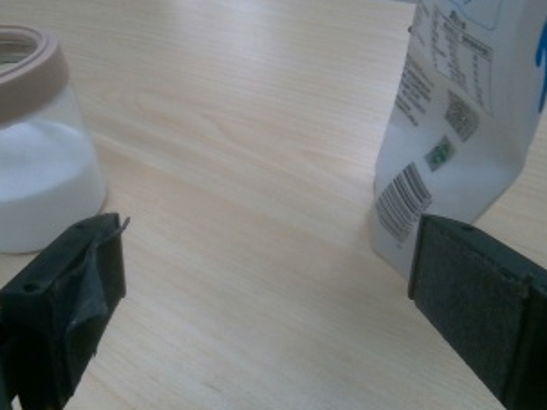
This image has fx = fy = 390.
[INFO] the pouch @ [472, 118] camera distance: 151 millimeters
[INFO] extra camera distance point [356, 297] compared to point [6, 94]: 44 millimeters
[INFO] farther from camera (point [176, 195] vs point [42, 121]): point [176, 195]
[INFO] spatial distance the pouch @ [472, 118] to point [176, 195]: 156 millimeters
[INFO] point [452, 11] z-depth: 135 millimeters
[INFO] point [452, 11] to point [6, 94] dist: 164 millimeters
[INFO] sensor-to-point [361, 396] distance: 155 millimeters
[INFO] estimated 3D distance, point [42, 121] to point [49, 260]: 119 millimeters
